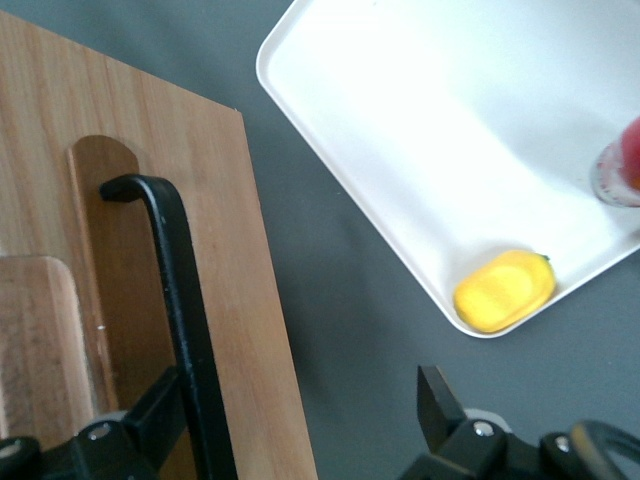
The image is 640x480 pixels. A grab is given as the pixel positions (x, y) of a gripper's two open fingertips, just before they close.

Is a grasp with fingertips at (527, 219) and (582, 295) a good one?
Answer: No

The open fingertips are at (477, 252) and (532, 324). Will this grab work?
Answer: Yes

